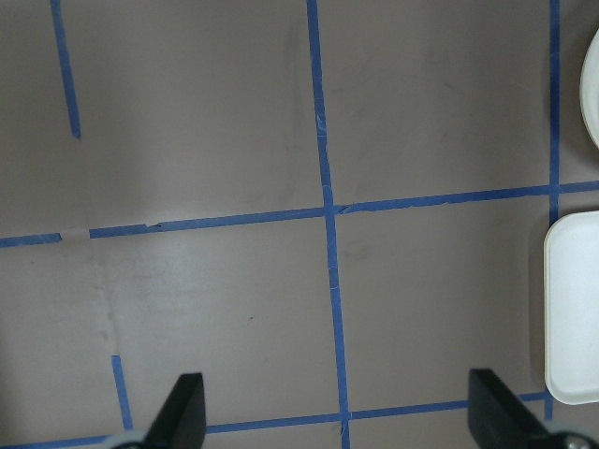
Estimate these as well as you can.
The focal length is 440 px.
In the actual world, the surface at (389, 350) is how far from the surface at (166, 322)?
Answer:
About 24.9 cm
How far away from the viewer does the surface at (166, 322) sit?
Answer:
About 47.6 cm
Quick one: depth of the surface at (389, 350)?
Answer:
About 48.8 cm
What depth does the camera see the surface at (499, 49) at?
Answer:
About 43.0 cm
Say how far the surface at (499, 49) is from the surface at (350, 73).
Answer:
About 14.9 cm
